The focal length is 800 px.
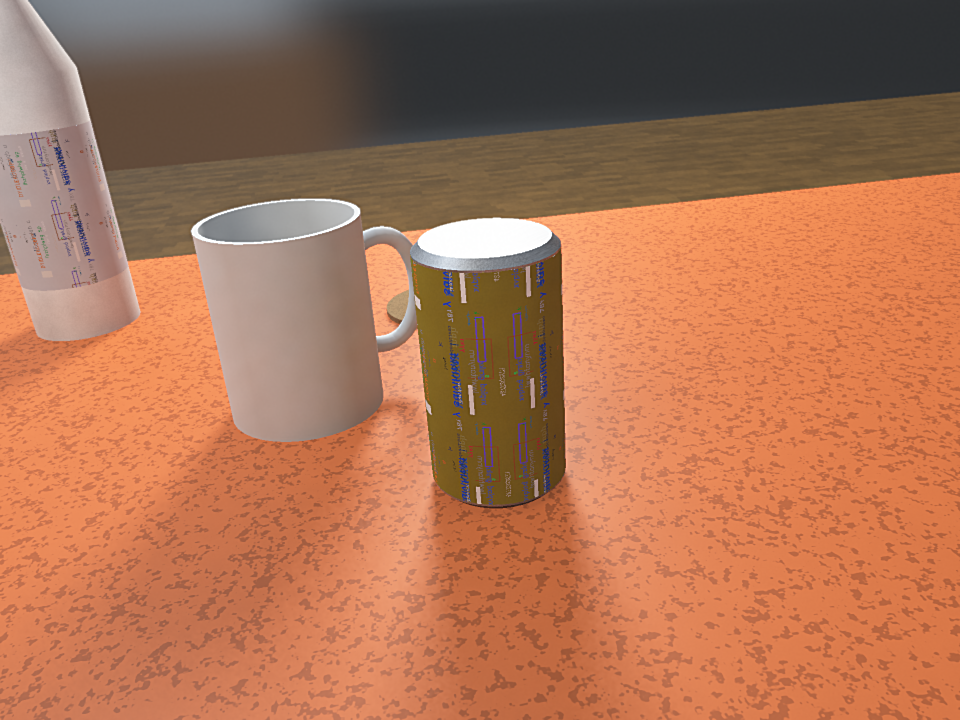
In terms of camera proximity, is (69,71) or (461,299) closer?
(461,299)

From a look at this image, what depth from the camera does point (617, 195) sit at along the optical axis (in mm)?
3473

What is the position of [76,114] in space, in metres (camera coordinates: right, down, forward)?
(-0.281, -0.171, 0.556)

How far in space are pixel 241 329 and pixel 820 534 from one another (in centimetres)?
29.3

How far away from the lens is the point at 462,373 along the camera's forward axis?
341mm

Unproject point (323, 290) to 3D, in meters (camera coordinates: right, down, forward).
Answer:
(-0.081, -0.036, 0.412)

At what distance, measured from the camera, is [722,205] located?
0.82m

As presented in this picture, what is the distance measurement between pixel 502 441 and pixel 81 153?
40.2cm

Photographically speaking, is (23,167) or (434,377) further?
(23,167)

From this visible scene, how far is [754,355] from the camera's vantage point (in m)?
0.50

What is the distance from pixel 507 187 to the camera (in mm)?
3736

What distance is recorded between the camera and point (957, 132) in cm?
423.2

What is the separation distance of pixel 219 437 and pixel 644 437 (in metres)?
0.23

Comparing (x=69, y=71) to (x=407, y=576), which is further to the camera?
(x=69, y=71)

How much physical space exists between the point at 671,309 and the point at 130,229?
336.9 centimetres

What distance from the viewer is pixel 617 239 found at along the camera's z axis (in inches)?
29.11

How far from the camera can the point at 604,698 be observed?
0.888 feet

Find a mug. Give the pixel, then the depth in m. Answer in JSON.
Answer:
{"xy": [297, 315], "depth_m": 0.410}
